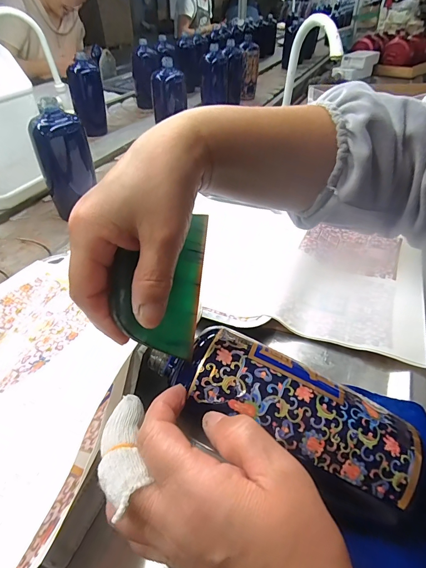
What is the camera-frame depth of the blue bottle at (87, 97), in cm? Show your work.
Opposite edges: (82, 52), (90, 137)
Real size across the view ~ 23.5 cm
Size in the image = sqrt((90 - 82)**2 + (137 - 52)**2) = 85 px
Focal length ~ 340 px
Distance from the camera = focal length * real size / size in the image = 340 * 23.5 / 85 = 94.0 cm
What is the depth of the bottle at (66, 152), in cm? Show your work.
Opposite edges: (44, 98), (78, 200)
Real size across the view ~ 18.5 cm
Size in the image = sqrt((78 - 44)**2 + (200 - 98)**2) = 108 px
Distance from the camera = focal length * real size / size in the image = 340 * 18.5 / 108 = 58.2 cm
